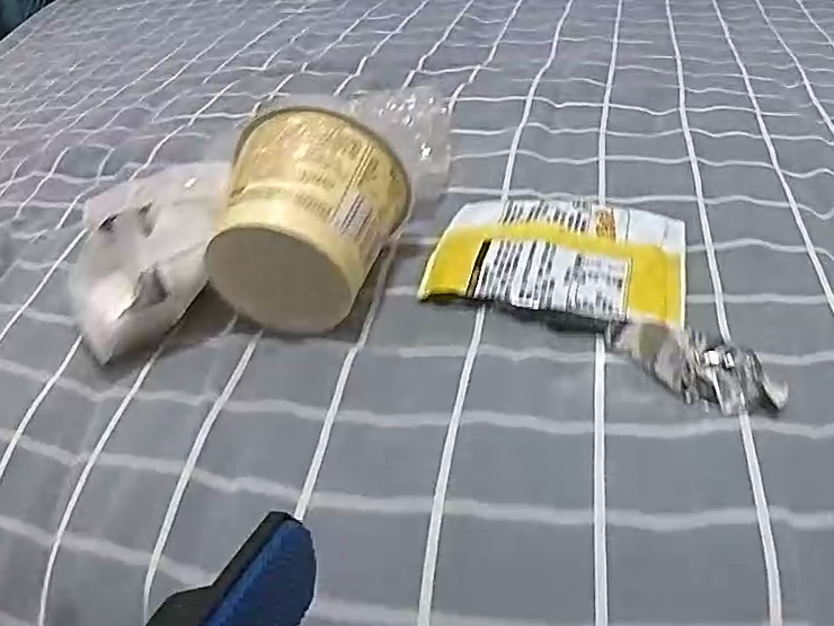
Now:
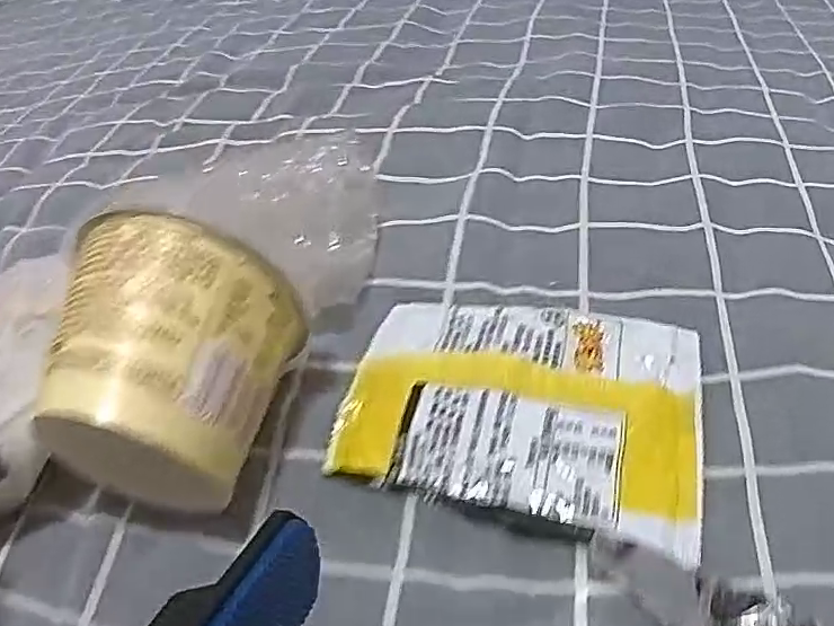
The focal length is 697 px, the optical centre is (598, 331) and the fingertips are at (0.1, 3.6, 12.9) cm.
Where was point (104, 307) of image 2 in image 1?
[277, 164]
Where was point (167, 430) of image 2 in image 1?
[322, 238]
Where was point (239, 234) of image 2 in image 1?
[372, 128]
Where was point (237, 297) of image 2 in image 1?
[370, 167]
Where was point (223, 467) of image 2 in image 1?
[353, 278]
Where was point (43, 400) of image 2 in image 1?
[226, 223]
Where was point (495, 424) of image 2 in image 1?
[542, 260]
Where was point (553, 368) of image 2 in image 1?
[581, 233]
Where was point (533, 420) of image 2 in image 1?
[567, 258]
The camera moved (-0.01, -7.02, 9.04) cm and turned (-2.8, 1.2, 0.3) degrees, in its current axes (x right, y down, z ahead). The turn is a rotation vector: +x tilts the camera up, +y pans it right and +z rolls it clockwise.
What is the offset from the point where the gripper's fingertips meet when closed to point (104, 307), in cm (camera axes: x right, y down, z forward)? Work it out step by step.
Match in image 1: (277, 164)
Lens distortion: too large to triangulate
Depth ~ 14.9 cm
Right of the camera ~ -13.0 cm
Down from the camera ~ -0.6 cm
From the fingertips = (right, down, depth) - fingertips = (-13.0, -0.6, 14.9) - (0.1, 3.6, 12.9) = (-13.1, -4.2, 2.0) cm
If I closed now, would that point be between the fingertips? no
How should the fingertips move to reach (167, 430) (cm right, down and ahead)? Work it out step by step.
Match in image 1: (322, 238)
Lens distortion: too large to triangulate
Depth ~ 14.8 cm
Right of the camera ~ -10.7 cm
Down from the camera ~ 2.5 cm
From the fingertips = (right, down, depth) - fingertips = (-10.7, 2.5, 14.8) - (0.1, 3.6, 12.9) = (-10.8, -1.1, 1.9) cm
If I closed now, would that point be between the fingertips? no
